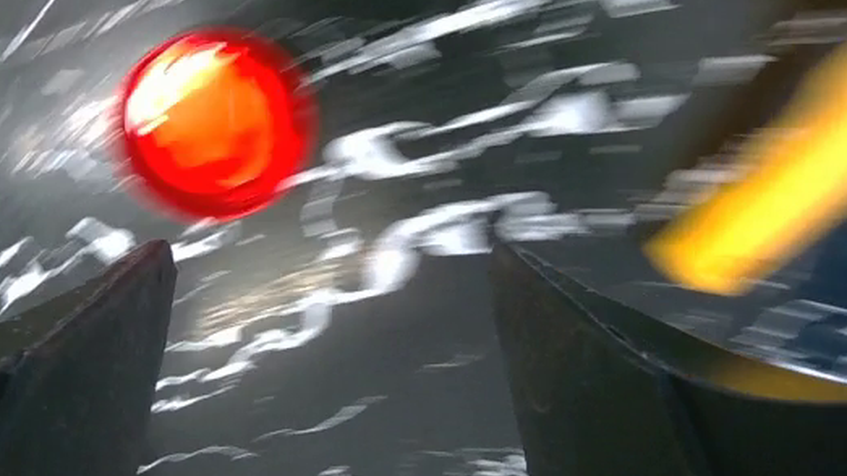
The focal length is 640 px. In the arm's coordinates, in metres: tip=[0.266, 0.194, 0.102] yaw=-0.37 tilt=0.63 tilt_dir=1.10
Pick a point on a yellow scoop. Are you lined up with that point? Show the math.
Yellow scoop: pixel (787, 198)
Spot straight below the gripper: (317, 172)
Error right in the picture ≈ 0.154 m
Error up in the picture ≈ -0.004 m
Picture right, in the arm's axes = (cos(yaw), sin(yaw)) = (cos(-0.37), sin(-0.37)) = (0.932, -0.362)
Picture up, in the arm's axes = (-sin(yaw), cos(yaw)) = (0.362, 0.932)
Move = error right × picture right + error up × picture up = 0.154 × (0.932, -0.362) + (-0.004) × (0.362, 0.932) = (0.142, -0.059) m
Goal = tip + move = (0.266, 0.194) + (0.142, -0.059) = (0.408, 0.135) m
Length of the move = √(0.142² + (-0.059)²) = 0.154 m
Lined up (within 0.02 m)? 0.154 ≥ 0.02, so no
